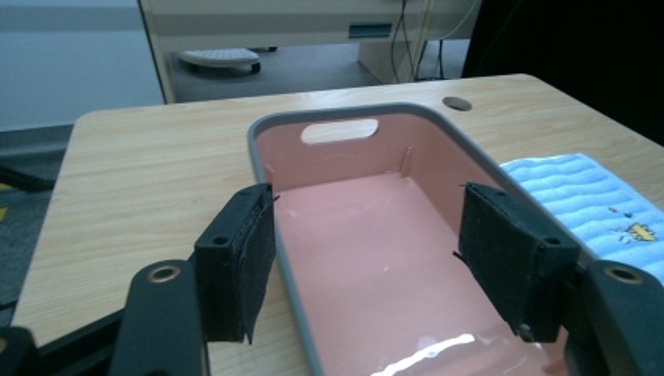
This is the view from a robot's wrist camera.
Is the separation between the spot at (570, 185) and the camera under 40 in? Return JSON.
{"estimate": true}

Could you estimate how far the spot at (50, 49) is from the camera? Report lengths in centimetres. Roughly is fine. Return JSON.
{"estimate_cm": 109}

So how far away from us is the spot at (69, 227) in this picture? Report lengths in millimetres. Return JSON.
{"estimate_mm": 307}

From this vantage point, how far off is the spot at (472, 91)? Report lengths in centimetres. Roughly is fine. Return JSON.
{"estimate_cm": 61}

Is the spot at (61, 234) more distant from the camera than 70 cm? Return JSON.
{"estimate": false}

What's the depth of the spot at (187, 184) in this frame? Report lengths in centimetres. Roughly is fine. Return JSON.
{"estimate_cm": 36}

